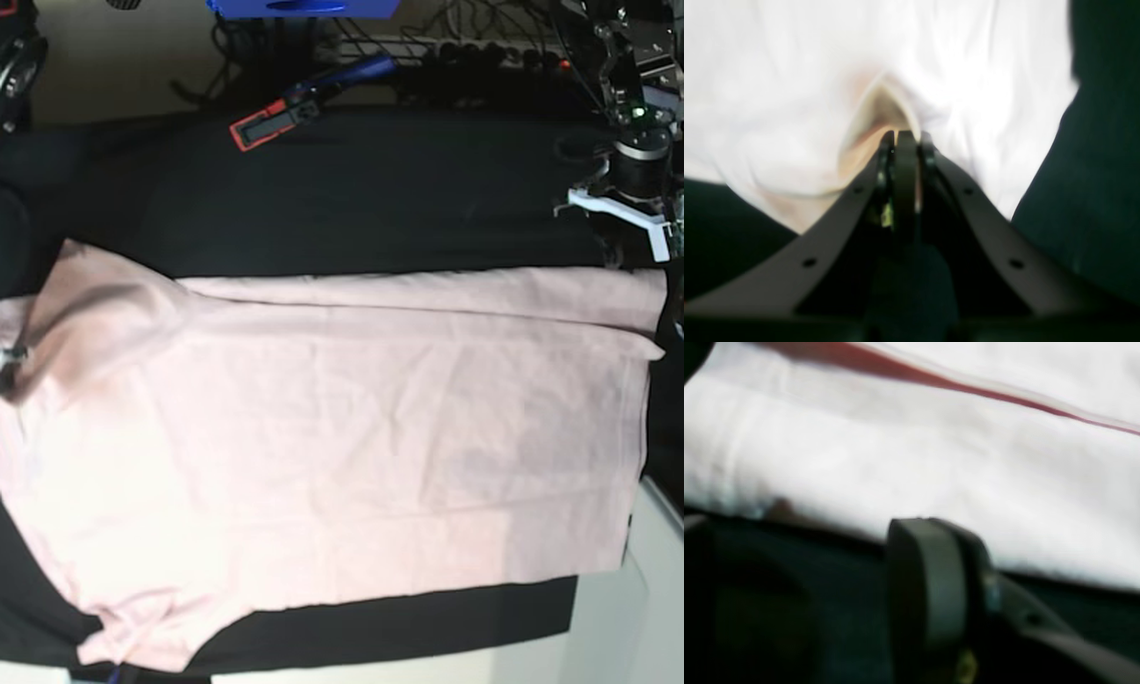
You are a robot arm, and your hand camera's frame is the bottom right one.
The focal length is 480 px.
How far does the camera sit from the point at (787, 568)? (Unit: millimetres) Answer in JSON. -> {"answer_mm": 147}
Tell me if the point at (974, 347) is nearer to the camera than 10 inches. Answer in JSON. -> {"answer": true}
